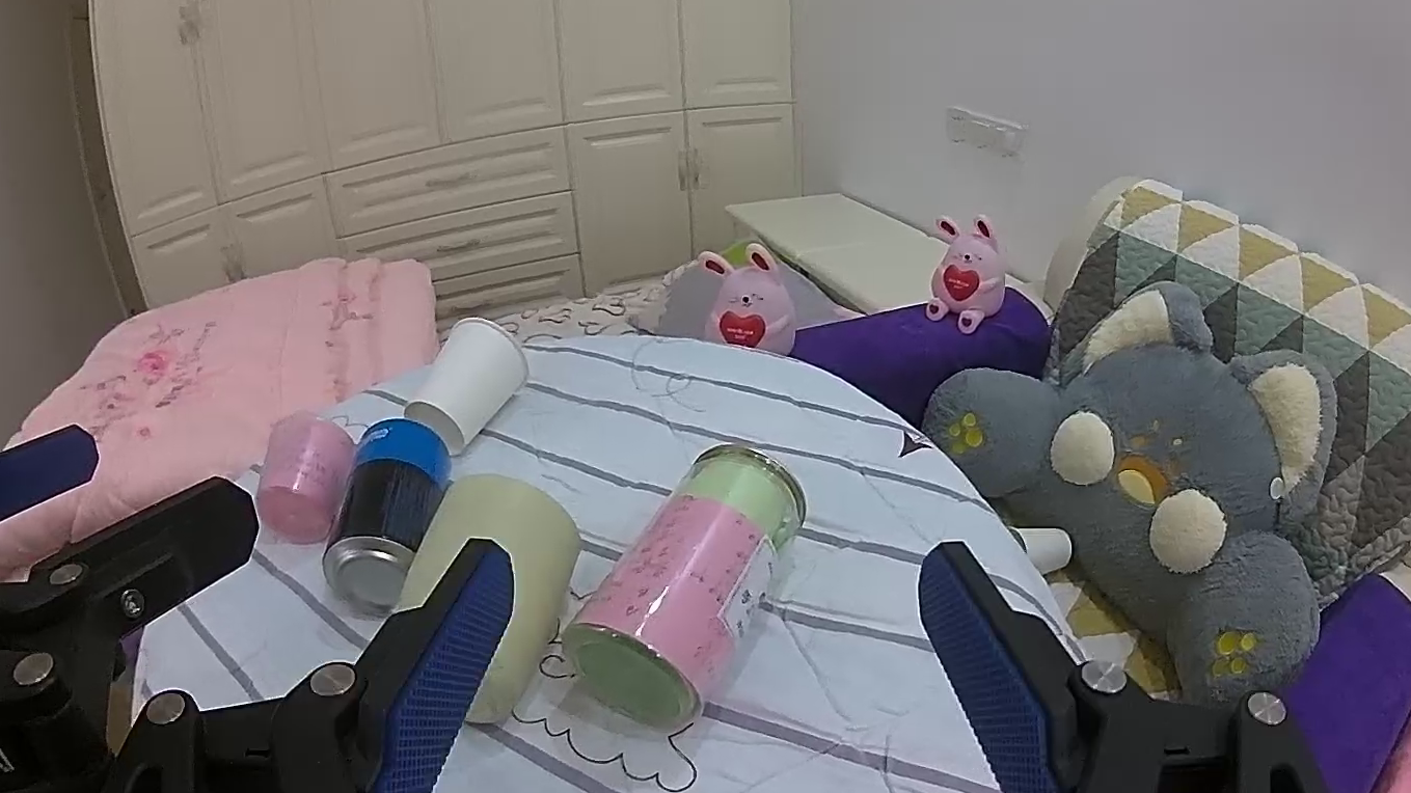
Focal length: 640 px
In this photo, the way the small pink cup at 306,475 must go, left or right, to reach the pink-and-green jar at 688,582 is right.
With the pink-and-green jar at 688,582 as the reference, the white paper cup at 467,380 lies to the left in the picture.
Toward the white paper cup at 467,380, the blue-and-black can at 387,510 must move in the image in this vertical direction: up.
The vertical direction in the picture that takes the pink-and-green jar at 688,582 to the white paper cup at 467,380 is up.
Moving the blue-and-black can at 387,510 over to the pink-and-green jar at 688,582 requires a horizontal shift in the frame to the right.
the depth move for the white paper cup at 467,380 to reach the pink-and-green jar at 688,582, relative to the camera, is closer
